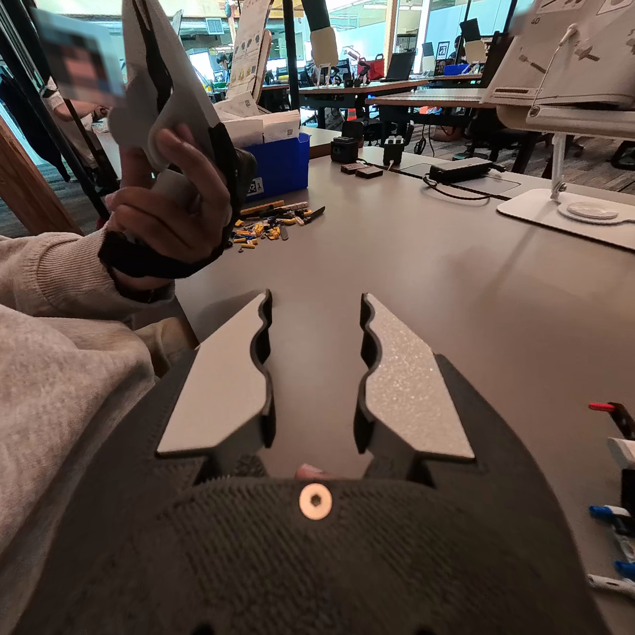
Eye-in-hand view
### Find which of the point at [27, 263] and the point at [21, 94] lies farther from the camera.
point at [21, 94]

### How far away from the viewer does the point at [170, 430] sit, in mm?
66

### Give me the depth of the point at [464, 127]. Answer in mm.
1658

### How distant is the point at [170, 430] from the point at [317, 229], in mm?
429

### Work out how far the point at [26, 247] is from the camera's viewpoint. Answer in mm.
234

